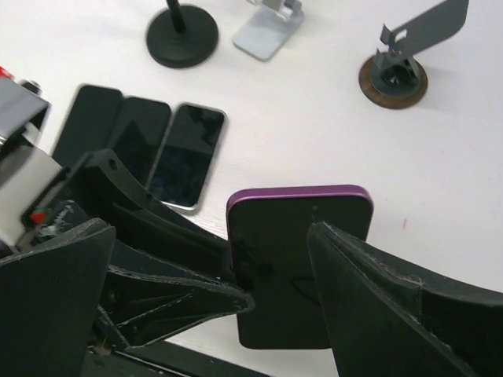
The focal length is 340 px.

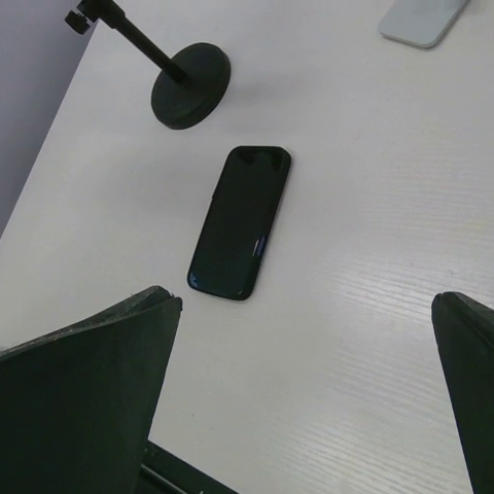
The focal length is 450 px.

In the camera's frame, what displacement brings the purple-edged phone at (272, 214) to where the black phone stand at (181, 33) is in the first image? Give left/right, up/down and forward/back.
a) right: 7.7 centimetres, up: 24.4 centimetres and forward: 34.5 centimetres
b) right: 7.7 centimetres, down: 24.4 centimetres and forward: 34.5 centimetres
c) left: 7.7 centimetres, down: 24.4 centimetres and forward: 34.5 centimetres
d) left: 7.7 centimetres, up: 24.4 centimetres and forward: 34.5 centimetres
d
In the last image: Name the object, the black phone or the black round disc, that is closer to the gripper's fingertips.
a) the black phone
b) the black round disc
a
